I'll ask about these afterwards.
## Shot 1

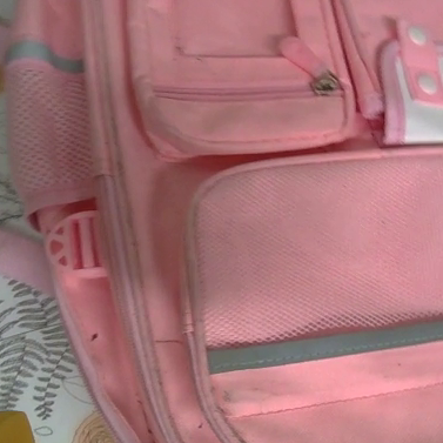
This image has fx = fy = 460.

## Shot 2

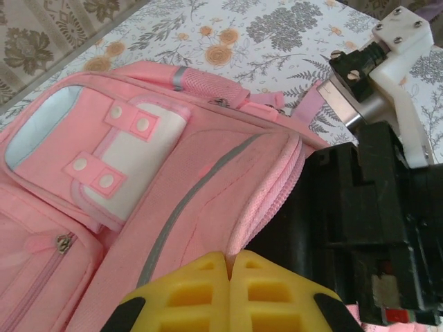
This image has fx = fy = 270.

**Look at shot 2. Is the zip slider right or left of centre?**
left

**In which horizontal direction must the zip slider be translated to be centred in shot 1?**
left

